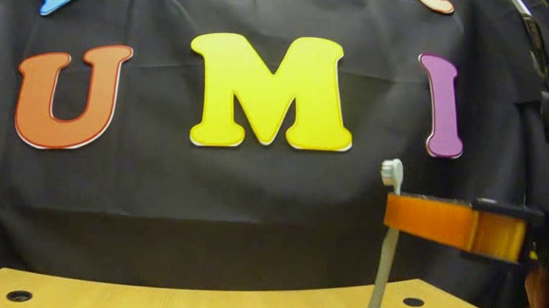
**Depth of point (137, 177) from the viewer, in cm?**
55cm

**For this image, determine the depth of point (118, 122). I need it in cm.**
56cm

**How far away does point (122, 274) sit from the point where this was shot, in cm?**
51cm

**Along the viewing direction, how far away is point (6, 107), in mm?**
483mm

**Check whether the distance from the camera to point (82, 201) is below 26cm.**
no

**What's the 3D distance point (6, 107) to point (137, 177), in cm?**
38cm

